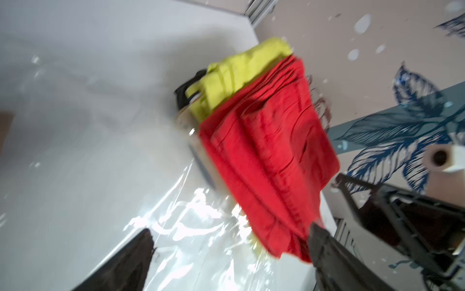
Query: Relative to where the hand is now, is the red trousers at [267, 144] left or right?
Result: right
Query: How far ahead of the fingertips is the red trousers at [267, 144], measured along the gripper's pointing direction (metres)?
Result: 0.102 m
